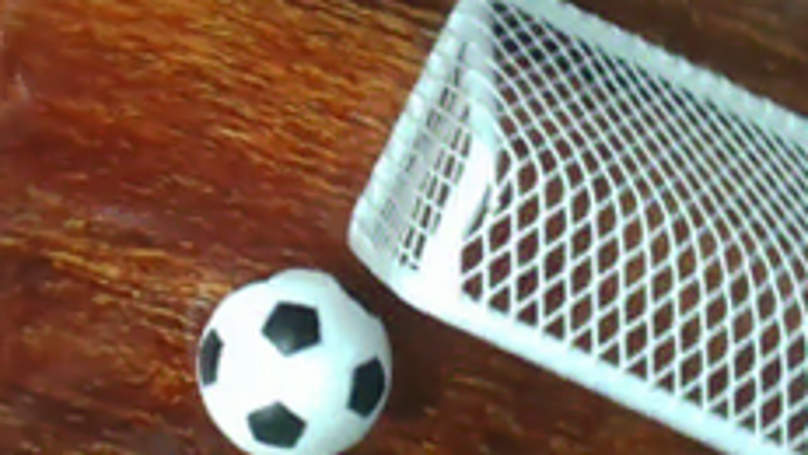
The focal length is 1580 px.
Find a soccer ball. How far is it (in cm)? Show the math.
Position in the image: (295, 348)
Opposite edges: (223, 301), (359, 437)
Apparent size = √((359 − 223)² + (437 − 301)²) = 192 px
True size ≈ 3.4 cm
Distance = focal length × true size / apparent size = 1580 × 3.4 / 192 = 28.0 cm
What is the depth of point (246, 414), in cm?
27.5
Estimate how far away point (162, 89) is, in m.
0.30
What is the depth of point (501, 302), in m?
0.25
